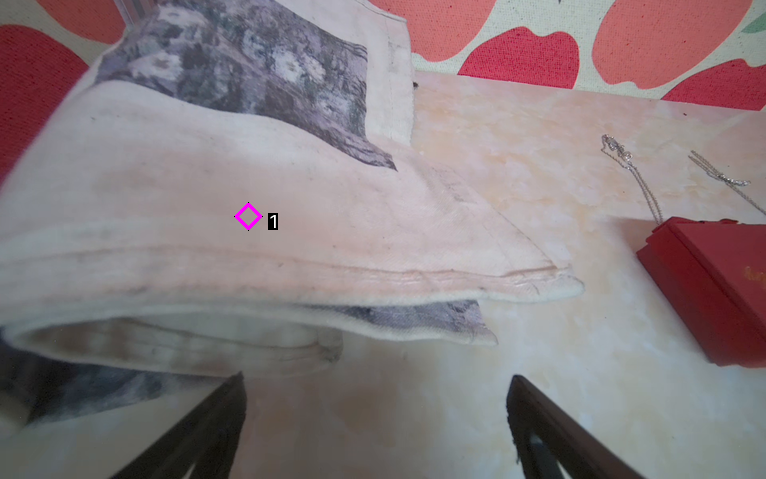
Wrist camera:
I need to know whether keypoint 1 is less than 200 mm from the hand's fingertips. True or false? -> true
